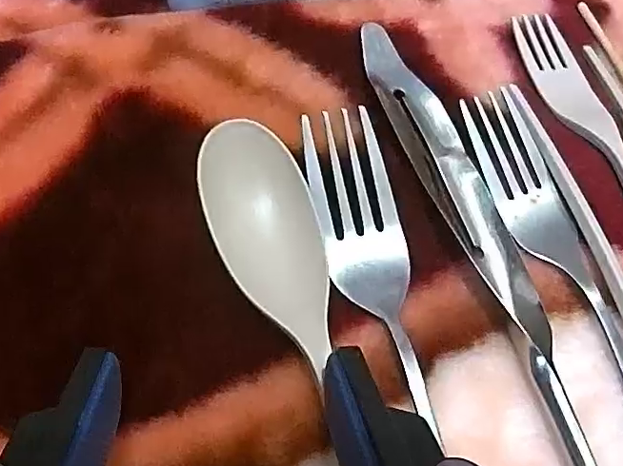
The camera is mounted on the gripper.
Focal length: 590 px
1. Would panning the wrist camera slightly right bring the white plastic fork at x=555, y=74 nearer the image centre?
Yes.
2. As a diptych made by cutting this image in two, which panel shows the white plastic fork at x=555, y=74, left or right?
Right.
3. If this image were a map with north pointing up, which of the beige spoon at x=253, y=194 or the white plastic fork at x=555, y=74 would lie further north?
The white plastic fork.
